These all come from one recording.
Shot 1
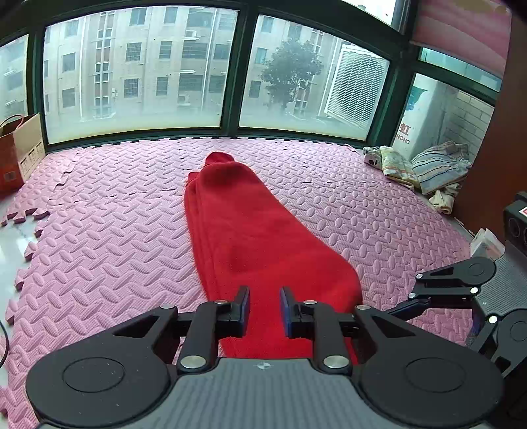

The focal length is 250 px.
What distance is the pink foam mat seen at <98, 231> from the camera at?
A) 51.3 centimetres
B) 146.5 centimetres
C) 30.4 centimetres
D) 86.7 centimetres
C
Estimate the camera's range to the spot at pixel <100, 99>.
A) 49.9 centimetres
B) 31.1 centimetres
A
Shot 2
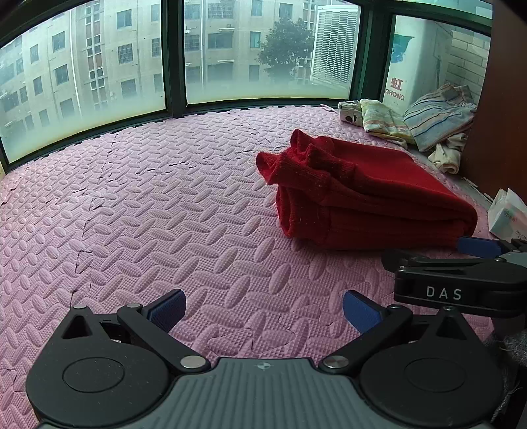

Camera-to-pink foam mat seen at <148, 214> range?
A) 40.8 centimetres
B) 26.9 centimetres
B
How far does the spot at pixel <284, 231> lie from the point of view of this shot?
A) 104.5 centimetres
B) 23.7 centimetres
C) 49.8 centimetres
B
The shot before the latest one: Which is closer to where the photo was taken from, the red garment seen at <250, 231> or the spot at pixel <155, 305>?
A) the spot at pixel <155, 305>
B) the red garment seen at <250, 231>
A
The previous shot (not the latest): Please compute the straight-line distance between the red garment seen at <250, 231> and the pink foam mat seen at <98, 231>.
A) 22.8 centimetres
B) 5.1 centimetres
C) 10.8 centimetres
A
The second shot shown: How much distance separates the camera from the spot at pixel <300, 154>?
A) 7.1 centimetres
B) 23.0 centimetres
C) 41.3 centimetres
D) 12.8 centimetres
B
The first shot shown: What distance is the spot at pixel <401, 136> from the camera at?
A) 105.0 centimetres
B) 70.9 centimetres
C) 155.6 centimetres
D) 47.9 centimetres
A
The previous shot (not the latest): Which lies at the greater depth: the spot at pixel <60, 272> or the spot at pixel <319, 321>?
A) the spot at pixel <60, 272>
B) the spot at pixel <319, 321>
A
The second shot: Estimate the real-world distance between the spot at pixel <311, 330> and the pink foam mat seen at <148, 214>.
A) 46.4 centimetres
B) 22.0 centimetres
B
